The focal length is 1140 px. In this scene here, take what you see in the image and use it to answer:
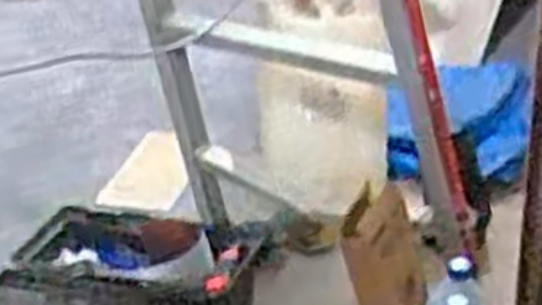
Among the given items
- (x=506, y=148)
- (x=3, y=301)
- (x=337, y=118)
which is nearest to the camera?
(x=3, y=301)

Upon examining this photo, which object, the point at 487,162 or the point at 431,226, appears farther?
the point at 487,162

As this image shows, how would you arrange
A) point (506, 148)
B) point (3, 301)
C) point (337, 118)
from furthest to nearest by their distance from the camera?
point (506, 148), point (337, 118), point (3, 301)

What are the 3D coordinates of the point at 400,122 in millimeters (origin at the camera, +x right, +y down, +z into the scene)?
(244, -57, 2148)

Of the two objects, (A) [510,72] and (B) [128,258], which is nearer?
(B) [128,258]

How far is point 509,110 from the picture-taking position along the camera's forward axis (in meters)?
2.66

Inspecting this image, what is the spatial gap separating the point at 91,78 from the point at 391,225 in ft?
3.60

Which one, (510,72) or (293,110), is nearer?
(293,110)

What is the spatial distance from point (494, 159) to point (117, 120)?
87.3 centimetres

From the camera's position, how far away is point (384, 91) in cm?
213.7

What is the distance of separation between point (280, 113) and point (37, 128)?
88.9 centimetres

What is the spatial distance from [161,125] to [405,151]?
2.206ft

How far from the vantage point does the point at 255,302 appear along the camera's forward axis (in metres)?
1.90

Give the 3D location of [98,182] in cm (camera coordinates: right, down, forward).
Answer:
(-40.5, 7.1, 268.9)

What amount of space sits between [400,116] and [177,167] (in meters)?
0.63

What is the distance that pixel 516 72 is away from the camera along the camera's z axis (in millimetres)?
2716

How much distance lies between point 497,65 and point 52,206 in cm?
114.9

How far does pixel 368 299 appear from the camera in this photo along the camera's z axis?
6.043ft

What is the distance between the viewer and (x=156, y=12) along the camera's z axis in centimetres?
188.2

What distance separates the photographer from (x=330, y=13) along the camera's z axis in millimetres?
2200

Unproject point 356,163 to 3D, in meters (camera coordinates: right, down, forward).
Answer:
(0.156, 0.020, 2.075)

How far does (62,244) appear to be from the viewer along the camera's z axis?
1981 millimetres

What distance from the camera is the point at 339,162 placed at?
208.5cm
